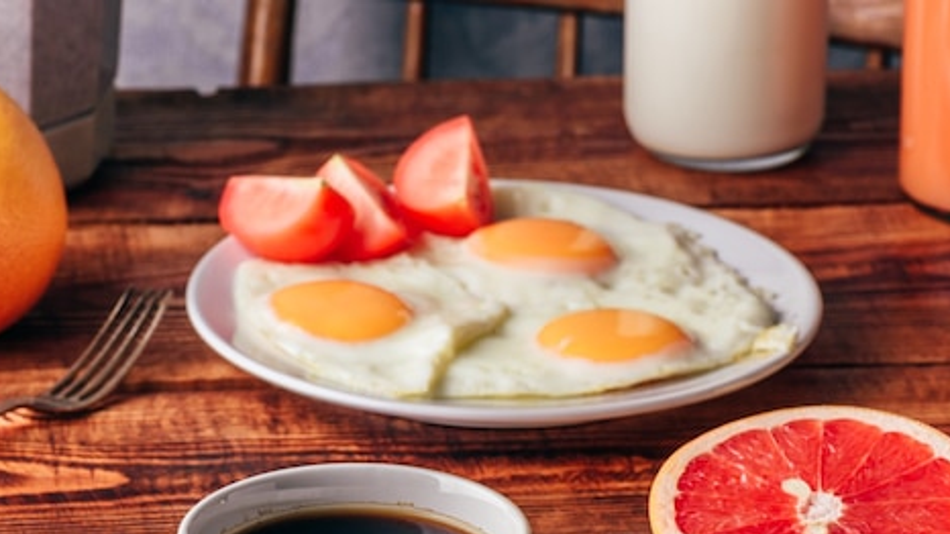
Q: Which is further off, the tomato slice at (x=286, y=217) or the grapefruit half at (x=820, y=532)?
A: tomato slice
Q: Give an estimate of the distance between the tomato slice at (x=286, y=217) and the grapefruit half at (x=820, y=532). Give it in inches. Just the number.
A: 13.3
